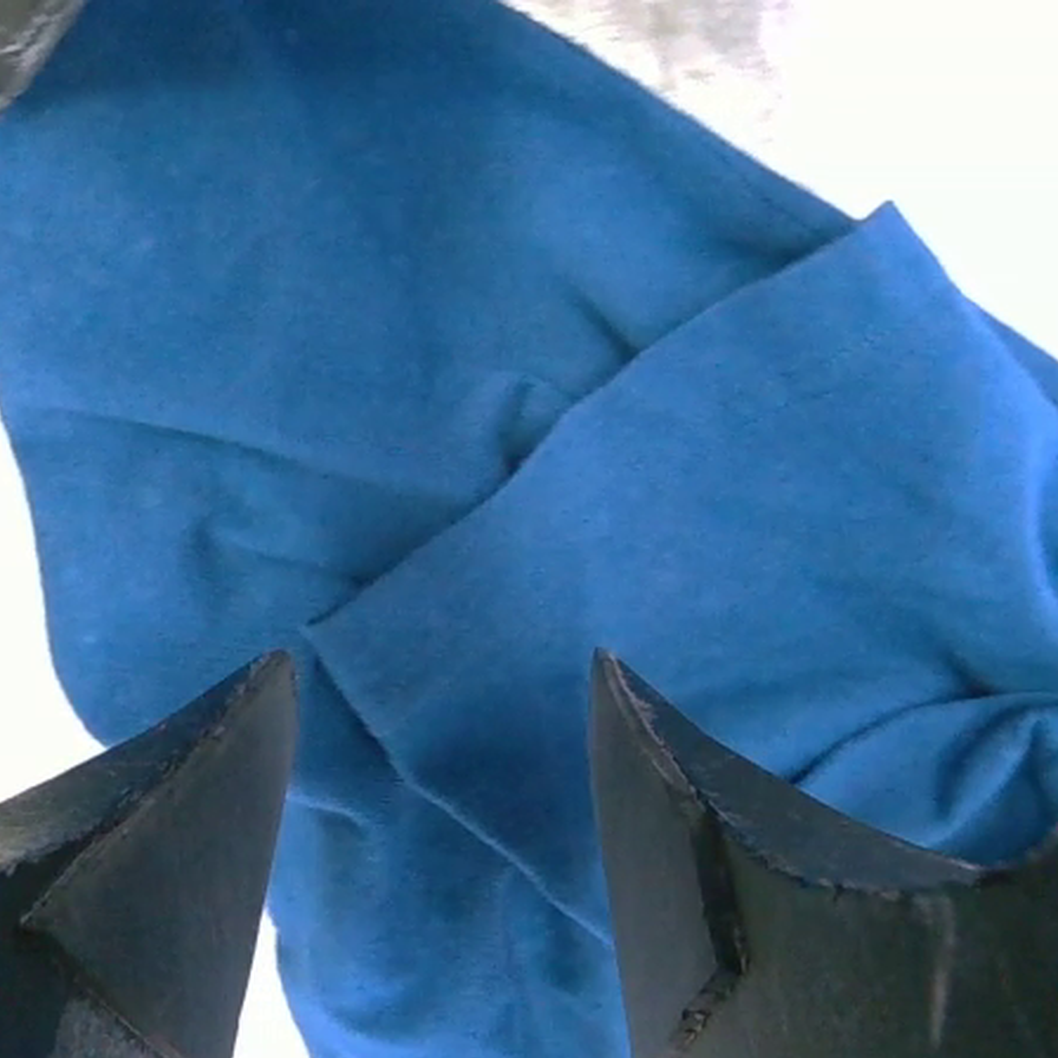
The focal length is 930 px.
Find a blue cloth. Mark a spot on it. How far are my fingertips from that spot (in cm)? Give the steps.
Where the fingertips would meet: at (436, 678), depth: about 14.9 cm
Blue cloth: at (421, 367), depth: about 16.6 cm
Forward = object depth - fingertip depth = 16.6 - 14.9 = 1.7 cm
Right of the fingertips: about -0.3 cm
Down from the fingertips: about -5.3 cm
Total distance = sqrt(forward^2 + right^2 + down^2) = sqrt(1.7^2 + (-0.3)^2 + (-5.3)^2) = 5.6 cm
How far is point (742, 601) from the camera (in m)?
0.195
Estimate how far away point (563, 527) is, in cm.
17.1
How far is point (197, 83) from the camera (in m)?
0.140
